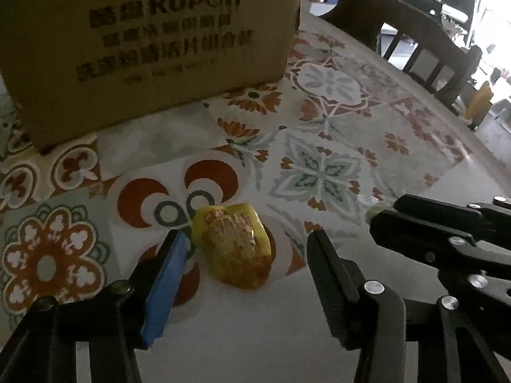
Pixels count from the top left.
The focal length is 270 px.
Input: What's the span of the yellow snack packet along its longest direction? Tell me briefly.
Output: It's about 1.8 inches long.
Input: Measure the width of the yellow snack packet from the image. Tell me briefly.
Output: Close to 1.2 inches.
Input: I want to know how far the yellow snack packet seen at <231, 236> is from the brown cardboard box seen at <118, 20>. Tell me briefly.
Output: 5.4 inches or so.
